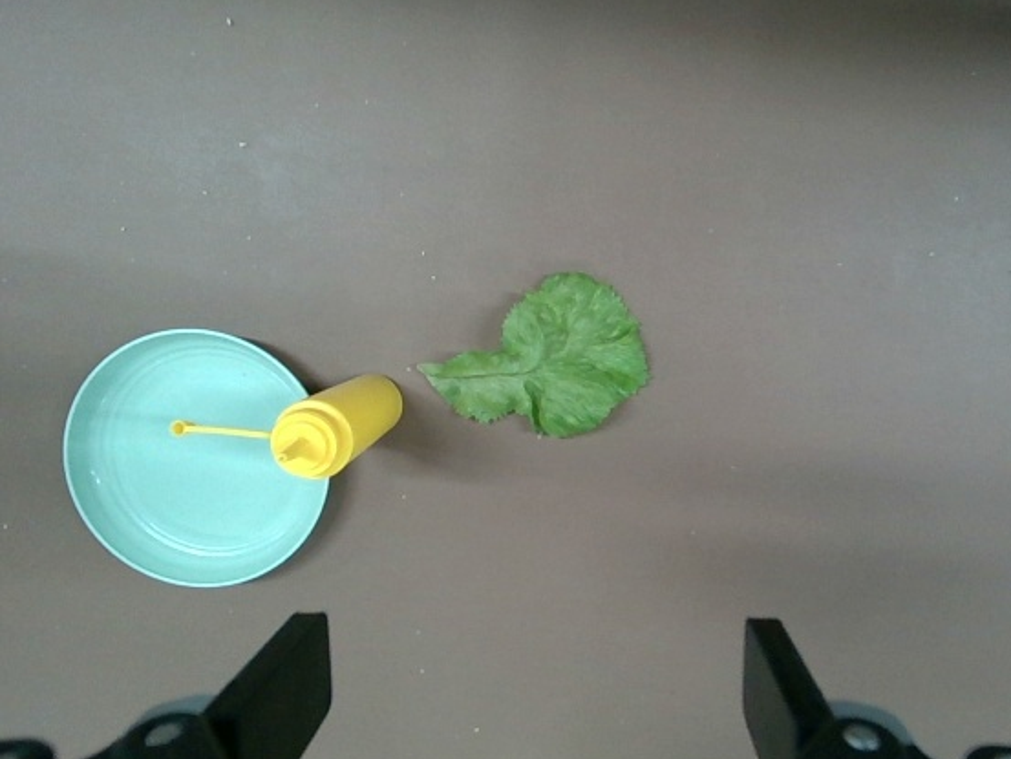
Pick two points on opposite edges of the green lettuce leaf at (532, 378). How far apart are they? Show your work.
Actual span ≈ 14.6 cm
Edge pixels: (474, 418), (630, 313)
Apparent span = sqrt((630 - 474)^2 + (418 - 313)^2) = 188 px
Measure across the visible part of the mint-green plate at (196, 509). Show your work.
Actual span ≈ 20.1 cm
Edge pixels: (161, 332), (221, 584)
Apparent span = sqrt((221 - 161)^2 + (584 - 332)^2) = 259 px
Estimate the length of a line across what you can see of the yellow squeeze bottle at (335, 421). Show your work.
Actual span ≈ 4.8 cm
Edge pixels: (320, 391), (354, 458)
Apparent span = sqrt((354 - 320)^2 + (458 - 391)^2) = 75 px
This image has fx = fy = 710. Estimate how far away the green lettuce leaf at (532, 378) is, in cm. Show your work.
Depth = focal length * actual span / apparent span = 710 * 14.6 / 188 = 55.1 cm
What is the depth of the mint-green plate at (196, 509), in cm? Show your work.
Depth = focal length * actual span / apparent span = 710 * 20.1 / 259 = 55.1 cm
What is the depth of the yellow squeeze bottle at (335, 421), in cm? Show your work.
Depth = focal length * actual span / apparent span = 710 * 4.8 / 75 = 45.4 cm
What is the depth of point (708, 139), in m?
0.538
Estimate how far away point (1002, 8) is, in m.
0.532
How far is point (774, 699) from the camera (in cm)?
12.2
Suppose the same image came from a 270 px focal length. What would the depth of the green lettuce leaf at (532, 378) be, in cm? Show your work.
Depth = focal length * actual span / apparent span = 270 * 14.6 / 188 = 21.0 cm
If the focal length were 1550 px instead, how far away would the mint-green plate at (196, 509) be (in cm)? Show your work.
Depth = focal length * actual span / apparent span = 1550 * 20.1 / 259 = 120.3 cm
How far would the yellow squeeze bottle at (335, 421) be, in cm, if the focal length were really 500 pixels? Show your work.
Depth = focal length * actual span / apparent span = 500 * 4.8 / 75 = 32.0 cm
